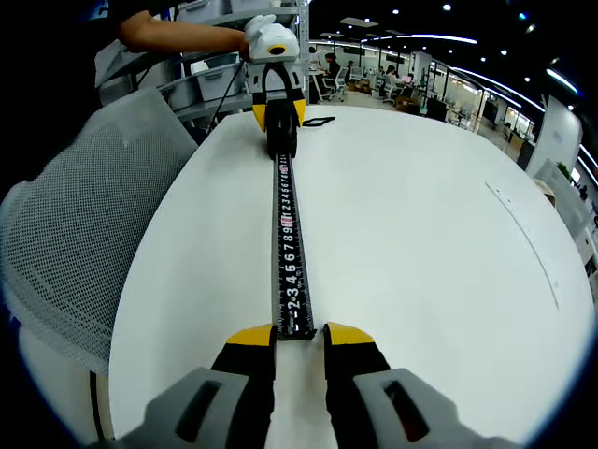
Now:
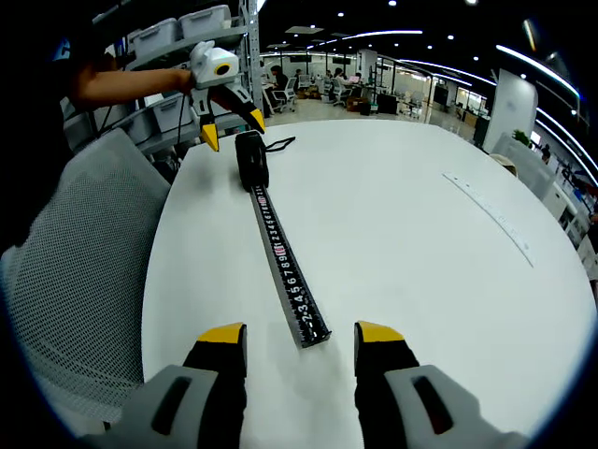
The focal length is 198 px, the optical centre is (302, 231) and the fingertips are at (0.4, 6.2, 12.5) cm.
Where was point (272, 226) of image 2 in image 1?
[286, 195]
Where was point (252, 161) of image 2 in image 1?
[280, 126]
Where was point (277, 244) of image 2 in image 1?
[285, 214]
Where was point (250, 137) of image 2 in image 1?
[283, 105]
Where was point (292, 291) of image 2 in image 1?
[287, 269]
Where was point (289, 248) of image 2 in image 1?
[298, 220]
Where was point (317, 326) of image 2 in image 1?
[302, 319]
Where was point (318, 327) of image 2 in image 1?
[303, 319]
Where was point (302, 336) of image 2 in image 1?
[280, 325]
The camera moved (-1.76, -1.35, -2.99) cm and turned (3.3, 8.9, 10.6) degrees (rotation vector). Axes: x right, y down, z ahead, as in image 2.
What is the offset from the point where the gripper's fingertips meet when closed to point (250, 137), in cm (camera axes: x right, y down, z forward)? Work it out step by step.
Match in image 1: (283, 105)
Lens distortion: large, but it mostly cancels out here
Corrected for the turn = (283, 105) rotated by (-3.3, -8.9, -10.6) degrees = (230, 125)
Disparity in x = 230 - 250 = -20 px
Pixels from centre = 230 - 302 = -72 px
Depth = (focal length * move right - pixels from centre * move ahead) / disparity = (198 * (-1.76) - (-72) * (-2.99)) / (-20) = (-348.48 - 215.28) / (-20) = -563.76 / (-20) = 28.2 cm
Right of the camera: about -8.2 cm
Down from the camera: about -14.9 cm
Offset = (right, down, depth) - fingertips = (-8.2, -14.9, 28.2) - (0.4, 6.2, 12.5) = (-8.6, -21.1, 15.7) cm
Between the fingers? no
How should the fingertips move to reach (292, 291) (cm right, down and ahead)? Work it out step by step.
Match in image 1: (287, 269)
Lens distortion: small
Corrected for the turn = (287, 269) rotated by (-3.3, -8.9, -10.6) degrees = (264, 287)
Disparity in x = 264 - 292 = -28 px
Pixels from centre = 264 - 302 = -38 px
Depth = (focal length * move right - pixels from centre * move ahead) / disparity = (198 * (-1.76) - (-38) * (-2.99)) / (-28) = (-348.48 - 113.62) / (-28) = -462.1 / (-28) = 16.5 cm
Right of the camera: about -0.8 cm
Down from the camera: about 5.2 cm
Offset = (right, down, depth) - fingertips = (-0.8, 5.2, 16.5) - (0.4, 6.2, 12.5) = (-1.2, -1.0, 4.0) cm
Between the fingers? no
